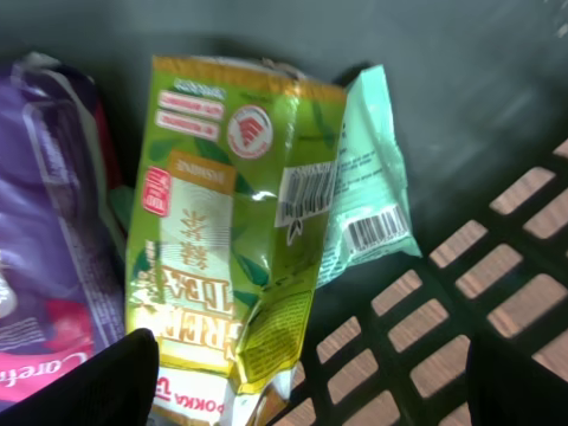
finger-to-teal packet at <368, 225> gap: 84 millimetres
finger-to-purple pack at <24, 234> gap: 100 millimetres
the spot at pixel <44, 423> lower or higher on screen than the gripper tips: lower
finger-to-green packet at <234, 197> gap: 50 millimetres
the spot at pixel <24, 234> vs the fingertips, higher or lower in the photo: higher
